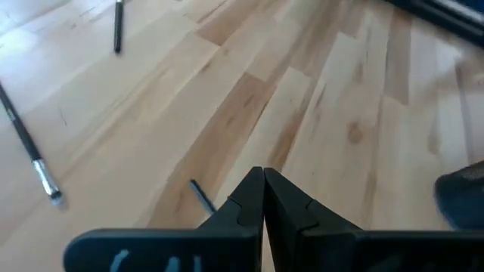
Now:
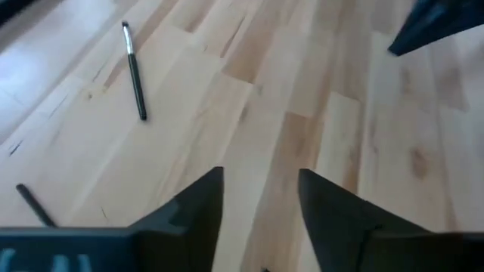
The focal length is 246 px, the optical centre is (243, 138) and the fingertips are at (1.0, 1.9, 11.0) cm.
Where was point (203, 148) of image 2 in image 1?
[163, 83]
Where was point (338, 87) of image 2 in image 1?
[296, 64]
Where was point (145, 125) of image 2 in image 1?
[116, 56]
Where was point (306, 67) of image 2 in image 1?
[271, 44]
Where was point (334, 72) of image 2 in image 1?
[295, 53]
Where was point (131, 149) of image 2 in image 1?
[99, 71]
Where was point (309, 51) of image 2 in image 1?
[277, 33]
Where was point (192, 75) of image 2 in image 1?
[168, 31]
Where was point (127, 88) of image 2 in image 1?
[109, 27]
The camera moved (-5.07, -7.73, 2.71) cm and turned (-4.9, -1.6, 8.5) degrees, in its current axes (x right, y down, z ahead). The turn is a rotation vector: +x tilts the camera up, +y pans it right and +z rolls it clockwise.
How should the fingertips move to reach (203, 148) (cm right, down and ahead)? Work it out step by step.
In image 1: (163, 83)
Lens distortion: small
Without the rotation = (163, 83) rotated by (4.9, 1.6, -8.5) degrees = (160, 73)
Parallax in y = 73 - 148 = -75 px
Pixels from centre = 73 - 138 = -65 px
Depth = (focal length × move down - pixels from centre × move ahead) / parallax = (246 × (-7.73) - (-65) × 2.71) / (-75) = (-1901.58 - (-176.15)) / (-75) = -1725.43 / (-75) = 23.0 cm
Right of the camera = (x - centre x) × depth / focal length = (203 - 243) × 23.0 / 246 = -3.7 cm
Down from the camera = (y - centre y) × depth / focal length = (148 - 138) × 23.0 / 246 = 0.9 cm
From the fingertips = (right, down, depth) - fingertips = (-3.7, 0.9, 23.0) - (1.0, 1.9, 11.0) = (-4.7, -1.0, 12.0) cm
Between the fingers? no
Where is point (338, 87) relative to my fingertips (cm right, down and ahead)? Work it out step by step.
In image 1: (296, 64)
Lens distortion: small
Without the rotation = (296, 64) rotated by (4.9, 1.6, -8.5) degrees = (291, 32)
Parallax in y = 32 - 87 = -55 px
Pixels from centre = 32 - 138 = -106 px
Depth = (focal length × move down - pixels from centre × move ahead) / parallax = (246 × (-7.73) - (-106) × 2.71) / (-55) = (-1901.58 - (-287.26)) / (-55) = -1614.32 / (-55) = 29.4 cm
Right of the camera = (x - centre x) × depth / focal length = (338 - 243) × 29.4 / 246 = 11.4 cm
Down from the camera = (y - centre y) × depth / focal length = (87 - 138) × 29.4 / 246 = -6.1 cm
From the fingertips = (right, down, depth) - fingertips = (11.4, -6.1, 29.4) - (1.0, 1.9, 11.0) = (10.4, -8.0, 18.4) cm
Between the fingers? no
